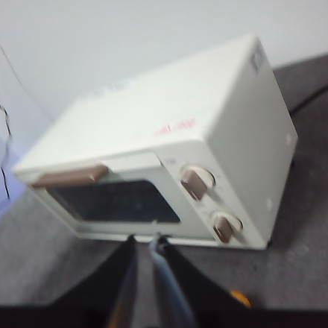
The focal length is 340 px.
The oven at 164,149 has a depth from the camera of 339 millimetres.
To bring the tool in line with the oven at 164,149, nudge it right.
